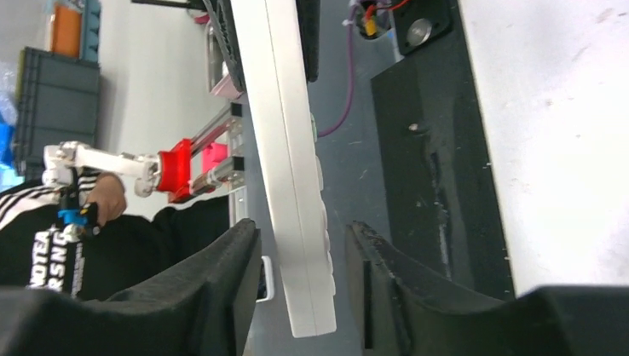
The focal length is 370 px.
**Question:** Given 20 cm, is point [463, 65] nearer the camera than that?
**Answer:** no

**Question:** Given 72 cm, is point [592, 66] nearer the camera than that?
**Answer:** yes

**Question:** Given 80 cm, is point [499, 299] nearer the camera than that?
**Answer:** yes

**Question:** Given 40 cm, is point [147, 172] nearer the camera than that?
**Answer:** no

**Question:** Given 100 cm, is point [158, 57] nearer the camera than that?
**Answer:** no

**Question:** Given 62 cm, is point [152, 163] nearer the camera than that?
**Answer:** no

